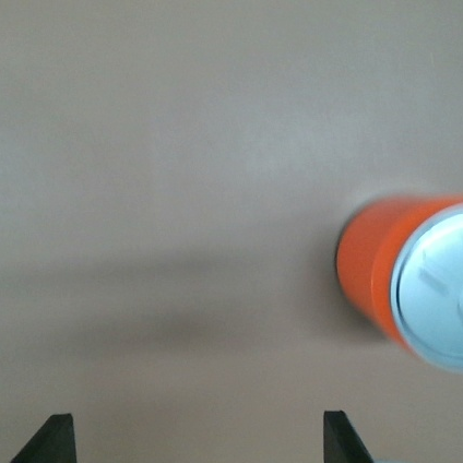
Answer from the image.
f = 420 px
How far would the fingers have to move in a straight line to touch the orange can (inches)?
Answer:
13.5
